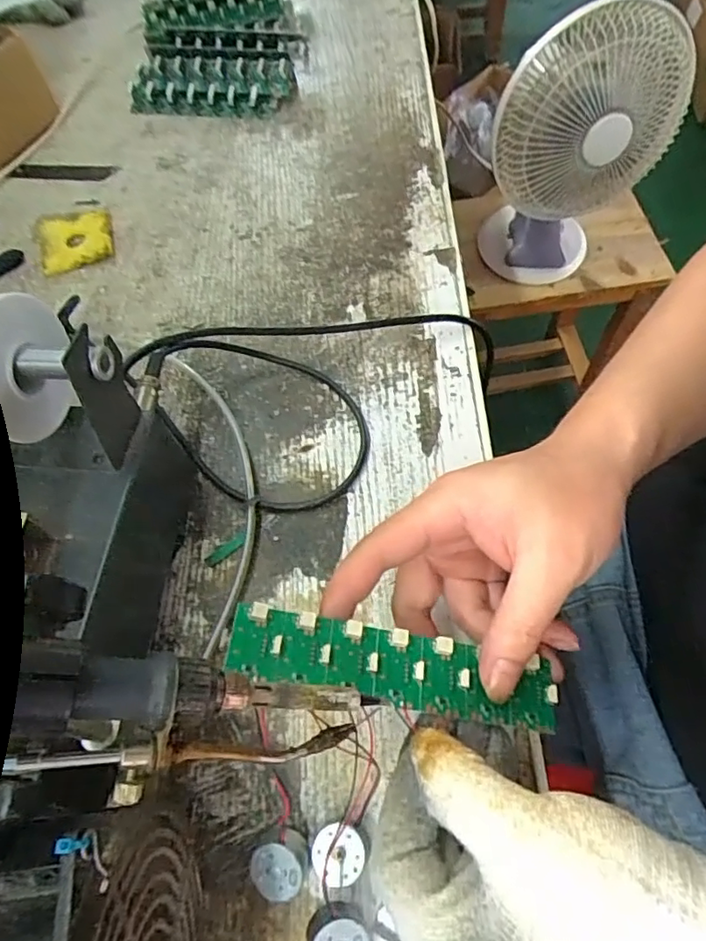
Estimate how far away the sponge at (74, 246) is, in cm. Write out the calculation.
Edge pixels: (38, 248), (113, 234)
Real size ≈ 6.0 cm
Apparent size = √((113 − 38)² + (248 − 234)²) = 76 px
Focal length ≈ 580 px
Depth = focal length × real size / apparent size = 580 × 6.0 / 76 = 45.8 cm
